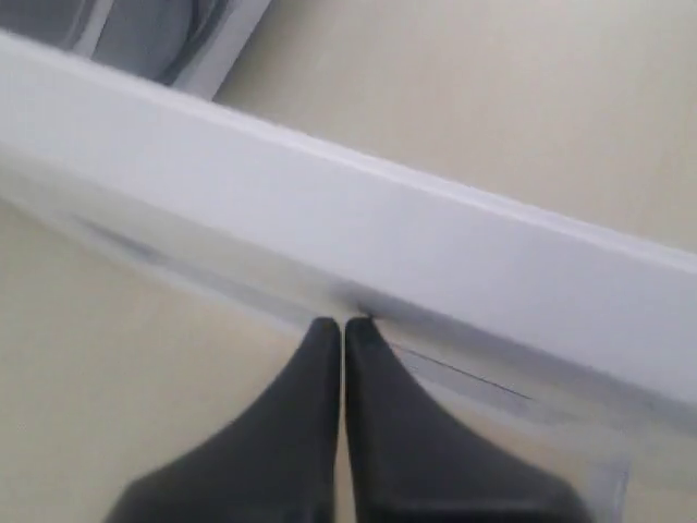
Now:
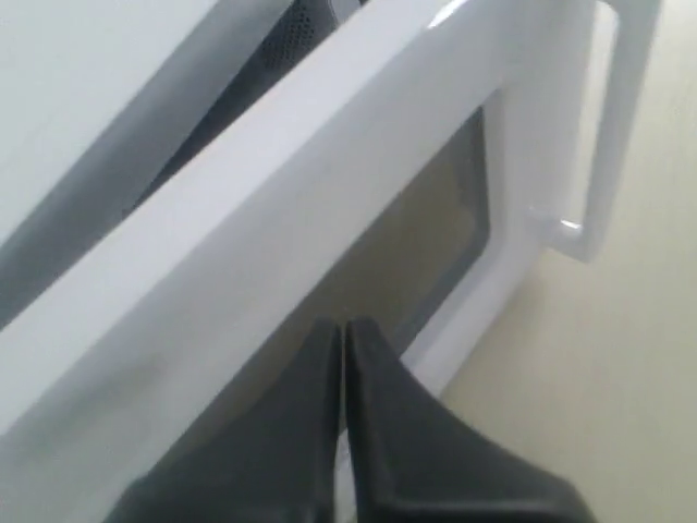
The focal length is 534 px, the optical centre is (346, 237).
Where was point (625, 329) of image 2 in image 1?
[480, 22]
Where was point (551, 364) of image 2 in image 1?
[420, 50]
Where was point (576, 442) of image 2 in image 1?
[429, 100]
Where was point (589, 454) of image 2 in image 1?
[437, 107]
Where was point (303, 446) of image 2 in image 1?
on the gripper
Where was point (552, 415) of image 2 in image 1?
[415, 84]
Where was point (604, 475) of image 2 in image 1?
[445, 119]
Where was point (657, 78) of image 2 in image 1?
out of view
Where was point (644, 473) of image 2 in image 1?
[472, 115]
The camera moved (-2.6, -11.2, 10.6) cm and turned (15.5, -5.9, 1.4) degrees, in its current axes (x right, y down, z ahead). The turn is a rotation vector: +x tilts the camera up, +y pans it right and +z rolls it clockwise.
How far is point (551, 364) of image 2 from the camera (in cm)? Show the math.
Match in image 1: (420, 50)
Lens distortion: small
With the camera's turn undone = (420, 50) rotated by (-15.5, 5.9, -1.4) degrees = (469, 197)
Disparity in y = 197 - 364 = -167 px
Pixels from centre = 197 - 237 = -40 px
Depth = (focal length * move down - pixels from centre * move ahead) / disparity = (534 * (-11.2) - (-40) * 10.6) / (-167) = (-5980.8 - (-424)) / (-167) = -5556.8 / (-167) = 33.3 cm
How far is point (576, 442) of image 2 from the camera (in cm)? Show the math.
Match in image 1: (429, 100)
Lens distortion: small
With the camera's turn undone = (429, 100) rotated by (-15.5, 5.9, -1.4) degrees = (481, 244)
Disparity in y = 244 - 442 = -198 px
Pixels from centre = 244 - 237 = 7 px
Depth = (focal length * move down - pixels from centre * move ahead) / disparity = (534 * (-11.2) - 7 * 10.6) / (-198) = (-5980.8 - 74.2) / (-198) = -6055 / (-198) = 30.6 cm
